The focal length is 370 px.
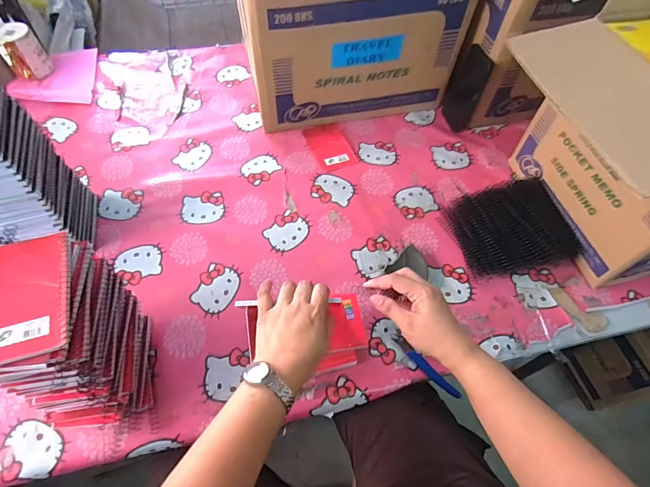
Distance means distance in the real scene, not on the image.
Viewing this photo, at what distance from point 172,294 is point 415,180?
49.7cm

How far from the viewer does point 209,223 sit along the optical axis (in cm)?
68.8

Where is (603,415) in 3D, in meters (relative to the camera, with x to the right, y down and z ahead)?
(0.877, 0.540, 1.179)

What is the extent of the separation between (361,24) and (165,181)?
46.2cm

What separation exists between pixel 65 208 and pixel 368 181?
524mm

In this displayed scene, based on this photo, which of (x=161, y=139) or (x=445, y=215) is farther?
(x=161, y=139)

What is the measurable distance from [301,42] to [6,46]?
26.12 inches

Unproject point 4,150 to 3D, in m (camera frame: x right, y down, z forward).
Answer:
(-0.398, -0.115, 0.465)

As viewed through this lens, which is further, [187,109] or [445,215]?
[187,109]

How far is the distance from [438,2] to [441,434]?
2.280 feet

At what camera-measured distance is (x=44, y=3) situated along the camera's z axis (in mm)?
1131

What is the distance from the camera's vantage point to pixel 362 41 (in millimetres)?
677

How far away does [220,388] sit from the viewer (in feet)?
1.761

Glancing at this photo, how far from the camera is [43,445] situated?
1.606ft

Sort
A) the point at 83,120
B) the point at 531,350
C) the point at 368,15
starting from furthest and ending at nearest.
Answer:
1. the point at 83,120
2. the point at 368,15
3. the point at 531,350

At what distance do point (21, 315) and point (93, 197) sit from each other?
0.394 m

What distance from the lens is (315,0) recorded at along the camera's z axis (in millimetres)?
596

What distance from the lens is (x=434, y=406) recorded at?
1.862ft

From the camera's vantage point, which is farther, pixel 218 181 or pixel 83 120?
pixel 83 120

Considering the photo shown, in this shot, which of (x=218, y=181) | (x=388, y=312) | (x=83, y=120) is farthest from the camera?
(x=83, y=120)

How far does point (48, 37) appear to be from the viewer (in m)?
1.065

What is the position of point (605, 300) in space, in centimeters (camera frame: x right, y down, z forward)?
(46.6, 9.5, 62.3)

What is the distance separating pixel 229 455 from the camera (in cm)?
33.3
